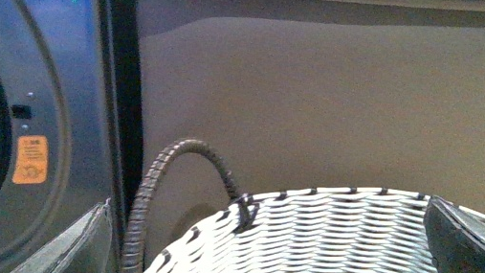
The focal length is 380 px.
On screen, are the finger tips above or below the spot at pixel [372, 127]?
below
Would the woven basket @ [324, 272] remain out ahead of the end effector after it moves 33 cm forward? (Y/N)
N
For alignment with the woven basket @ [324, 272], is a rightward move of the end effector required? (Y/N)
Y
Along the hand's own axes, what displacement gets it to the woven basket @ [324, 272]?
10.1 cm right, then 29.1 cm down, then 21.1 cm forward
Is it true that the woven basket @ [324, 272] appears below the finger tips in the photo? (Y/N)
Y
